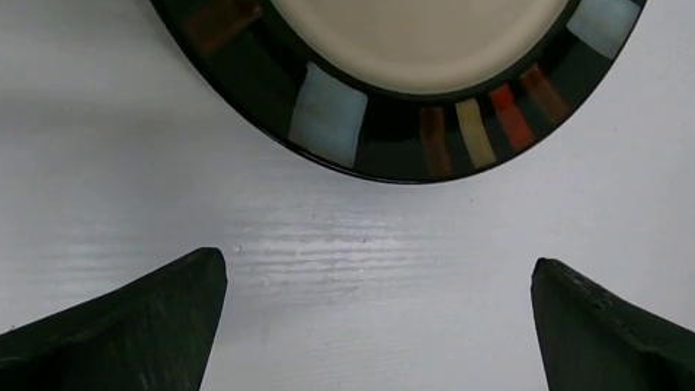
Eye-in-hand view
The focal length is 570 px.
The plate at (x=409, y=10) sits 11 cm from the gripper's fingertips.
